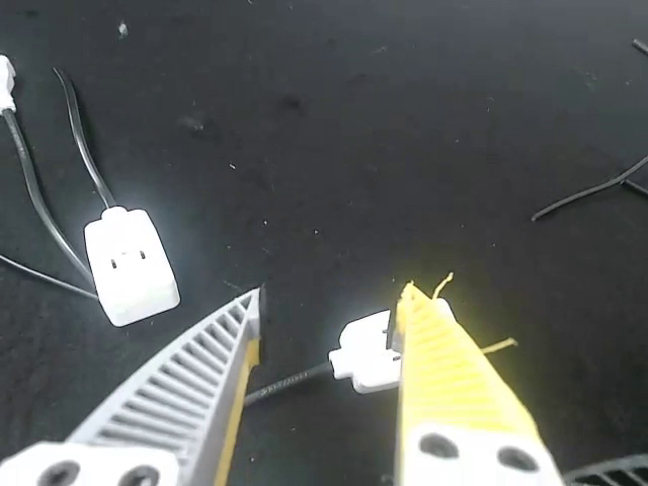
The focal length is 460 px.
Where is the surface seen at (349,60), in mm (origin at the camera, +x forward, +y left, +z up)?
(343, -28, 131)

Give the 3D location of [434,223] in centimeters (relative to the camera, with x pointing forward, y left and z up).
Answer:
(26.0, -6.9, 0.7)

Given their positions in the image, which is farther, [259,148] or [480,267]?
[259,148]

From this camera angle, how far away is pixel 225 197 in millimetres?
253

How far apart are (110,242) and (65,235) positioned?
0.129ft

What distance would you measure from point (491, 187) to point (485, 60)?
137 millimetres

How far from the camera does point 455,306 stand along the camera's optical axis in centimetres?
23.0

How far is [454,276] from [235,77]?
0.20m

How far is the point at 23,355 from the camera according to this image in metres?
0.19

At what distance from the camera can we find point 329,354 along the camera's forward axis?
0.20 meters

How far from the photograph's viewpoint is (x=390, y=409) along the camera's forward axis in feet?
0.65

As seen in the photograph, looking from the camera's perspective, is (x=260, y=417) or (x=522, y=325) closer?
(x=260, y=417)

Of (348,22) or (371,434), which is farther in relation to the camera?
(348,22)

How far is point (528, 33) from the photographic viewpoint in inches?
15.45

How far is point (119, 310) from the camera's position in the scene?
0.618 feet

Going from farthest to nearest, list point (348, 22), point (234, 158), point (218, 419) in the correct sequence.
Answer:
1. point (348, 22)
2. point (234, 158)
3. point (218, 419)

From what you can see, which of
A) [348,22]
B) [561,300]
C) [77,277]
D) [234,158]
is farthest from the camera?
[348,22]

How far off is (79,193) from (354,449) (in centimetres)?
18.4

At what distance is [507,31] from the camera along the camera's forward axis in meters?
0.39

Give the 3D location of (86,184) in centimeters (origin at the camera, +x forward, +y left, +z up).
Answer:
(24.6, 12.0, 2.7)

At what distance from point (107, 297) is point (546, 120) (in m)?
0.30

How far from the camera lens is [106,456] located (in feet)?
0.23

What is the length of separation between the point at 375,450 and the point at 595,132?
0.27 metres
